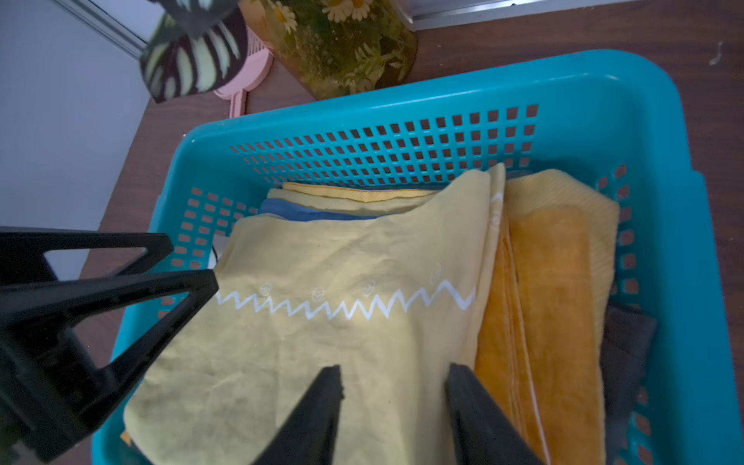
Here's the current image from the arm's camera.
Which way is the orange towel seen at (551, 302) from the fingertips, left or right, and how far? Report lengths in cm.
right 8.5

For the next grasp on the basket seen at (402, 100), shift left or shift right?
right

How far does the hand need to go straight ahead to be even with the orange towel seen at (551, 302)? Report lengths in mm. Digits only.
39

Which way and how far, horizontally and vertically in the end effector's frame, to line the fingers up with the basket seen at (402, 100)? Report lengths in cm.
right 1.4 and up 8.4

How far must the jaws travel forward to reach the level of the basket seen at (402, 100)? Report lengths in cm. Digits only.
11.1

